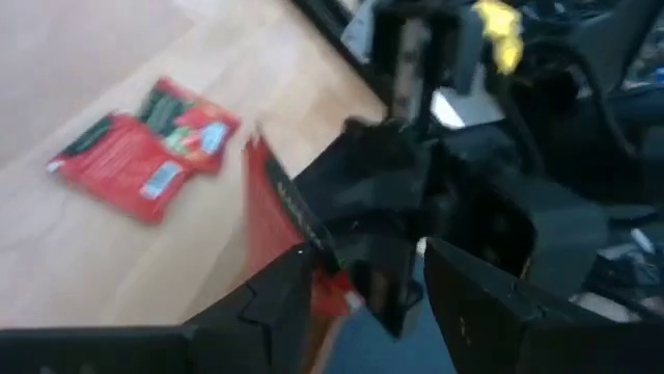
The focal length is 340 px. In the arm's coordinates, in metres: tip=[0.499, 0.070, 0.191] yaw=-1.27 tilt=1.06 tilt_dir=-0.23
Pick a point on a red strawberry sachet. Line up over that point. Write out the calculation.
Red strawberry sachet: at (194, 126)
Where the gripper would land: (171, 314)
Error right in the image ≈ -0.018 m (as if seen from straight overhead; perspective puts the point's pixel right of the landing spot)
Error up in the image ≈ 0.147 m
Image right, in the arm's axes = (cos(yaw), sin(yaw)) = (cos(-1.27), sin(-1.27)) = (0.296, -0.955)
Image up, in the arm's axes = (-sin(yaw), cos(yaw)) = (0.955, 0.296)
Move = error right × image right + error up × image up = -0.018 × (0.296, -0.955) + 0.147 × (0.955, 0.296) = (0.135, 0.061) m
New position = tip + move = (0.499, 0.070) + (0.135, 0.061) = (0.634, 0.131) m
Length of the move = √(0.135² + 0.061²) = 0.148 m
Lined up already (within 0.02 m)? 0.148 ≥ 0.02, so no
